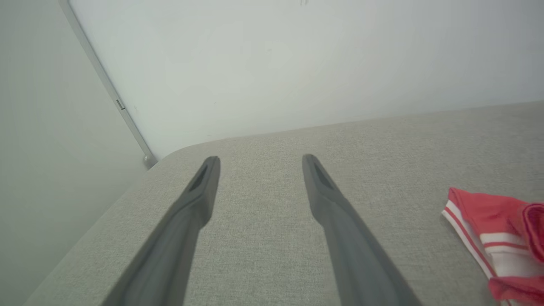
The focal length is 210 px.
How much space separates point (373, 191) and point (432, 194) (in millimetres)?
62

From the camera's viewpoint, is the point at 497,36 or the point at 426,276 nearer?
the point at 426,276

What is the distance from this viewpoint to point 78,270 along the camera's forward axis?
0.840 ft

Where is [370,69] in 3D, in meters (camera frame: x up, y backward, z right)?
(0.207, -0.550, 0.263)

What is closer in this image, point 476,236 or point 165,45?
point 476,236

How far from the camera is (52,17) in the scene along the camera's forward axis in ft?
1.749

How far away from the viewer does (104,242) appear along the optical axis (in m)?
0.290

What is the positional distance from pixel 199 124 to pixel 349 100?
502 mm

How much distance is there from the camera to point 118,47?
0.637 metres

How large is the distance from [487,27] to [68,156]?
3.703 feet

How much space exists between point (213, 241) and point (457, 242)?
24.8cm

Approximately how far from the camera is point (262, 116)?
26.52 inches

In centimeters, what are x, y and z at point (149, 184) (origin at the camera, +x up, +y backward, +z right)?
(-7.5, -40.5, -24.2)

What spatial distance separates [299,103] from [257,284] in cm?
51.9

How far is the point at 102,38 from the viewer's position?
628 millimetres

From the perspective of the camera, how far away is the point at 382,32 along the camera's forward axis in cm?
50.5

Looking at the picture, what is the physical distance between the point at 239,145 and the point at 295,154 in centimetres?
14.9

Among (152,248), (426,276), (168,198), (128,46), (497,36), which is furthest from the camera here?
(128,46)

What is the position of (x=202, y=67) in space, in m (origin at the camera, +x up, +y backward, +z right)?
(0.241, -0.626, -0.213)

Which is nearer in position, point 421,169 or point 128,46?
point 421,169

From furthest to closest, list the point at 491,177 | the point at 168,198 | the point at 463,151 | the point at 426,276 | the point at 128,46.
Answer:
1. the point at 128,46
2. the point at 168,198
3. the point at 463,151
4. the point at 491,177
5. the point at 426,276

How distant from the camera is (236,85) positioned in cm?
63.6

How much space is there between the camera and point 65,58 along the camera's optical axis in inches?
22.16
